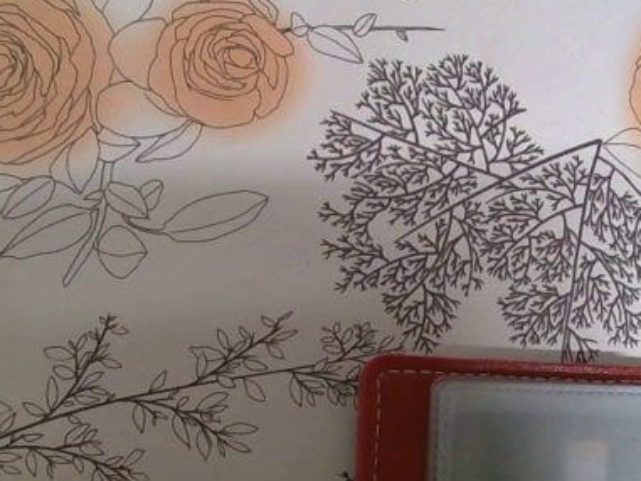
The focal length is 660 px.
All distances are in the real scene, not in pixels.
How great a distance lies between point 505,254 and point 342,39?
5.5 cm

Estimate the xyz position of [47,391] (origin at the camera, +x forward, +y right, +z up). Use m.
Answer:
(0.118, -0.050, -0.028)

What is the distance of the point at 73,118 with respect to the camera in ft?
0.415

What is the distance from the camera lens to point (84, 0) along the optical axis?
13.1cm

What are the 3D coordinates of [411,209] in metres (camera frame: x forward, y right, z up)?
(0.133, 0.018, 0.006)

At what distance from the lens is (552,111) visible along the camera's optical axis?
0.140 metres

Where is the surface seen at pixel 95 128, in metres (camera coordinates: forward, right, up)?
(0.127, -0.043, 0.021)

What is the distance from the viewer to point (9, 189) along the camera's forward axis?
12.3cm

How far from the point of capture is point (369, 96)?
13.5cm

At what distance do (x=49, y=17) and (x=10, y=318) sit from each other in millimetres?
58

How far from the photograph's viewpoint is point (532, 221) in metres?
0.136

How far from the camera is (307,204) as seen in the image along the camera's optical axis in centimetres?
13.0

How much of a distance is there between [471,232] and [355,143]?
29mm

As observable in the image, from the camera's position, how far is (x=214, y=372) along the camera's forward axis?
0.401 feet

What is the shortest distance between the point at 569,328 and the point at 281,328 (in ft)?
0.195

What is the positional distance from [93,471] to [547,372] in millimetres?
89

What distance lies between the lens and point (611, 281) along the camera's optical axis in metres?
0.136
